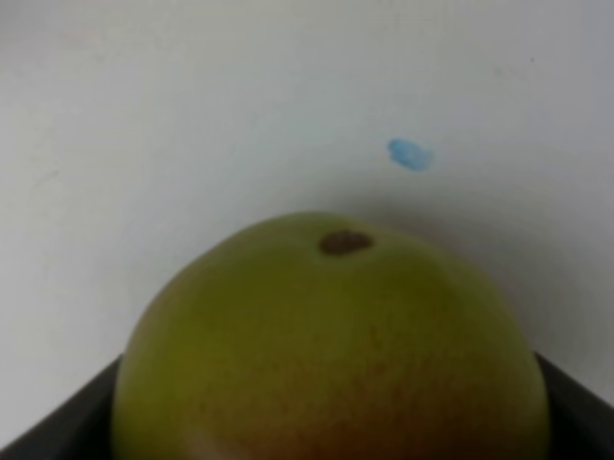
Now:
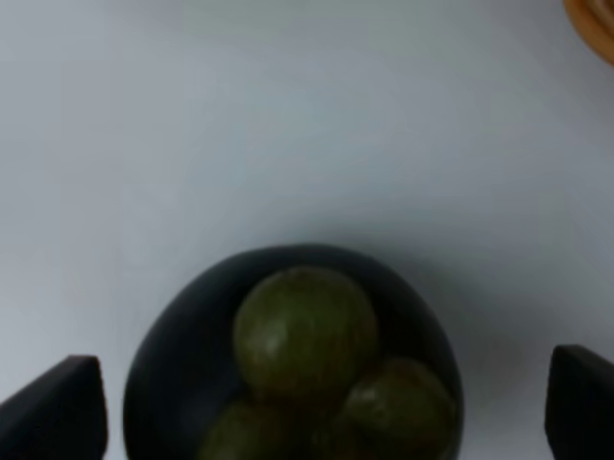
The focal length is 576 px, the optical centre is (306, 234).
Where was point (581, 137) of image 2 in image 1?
out of view
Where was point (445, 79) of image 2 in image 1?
out of view
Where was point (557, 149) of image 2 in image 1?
out of view
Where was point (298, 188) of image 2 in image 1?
out of view
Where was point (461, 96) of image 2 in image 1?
out of view
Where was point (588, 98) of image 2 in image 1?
out of view
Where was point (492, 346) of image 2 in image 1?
out of view
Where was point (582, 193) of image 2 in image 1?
out of view
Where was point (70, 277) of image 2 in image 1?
out of view
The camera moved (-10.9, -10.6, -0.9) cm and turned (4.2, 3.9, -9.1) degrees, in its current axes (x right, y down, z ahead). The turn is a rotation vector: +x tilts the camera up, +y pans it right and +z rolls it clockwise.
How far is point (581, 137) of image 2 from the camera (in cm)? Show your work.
In image 1: out of view, so can't triangulate
Depth by eye ≈ 14.9 cm
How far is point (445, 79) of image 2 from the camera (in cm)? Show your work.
In image 1: out of view, so can't triangulate
Depth by eye ≈ 14.9 cm
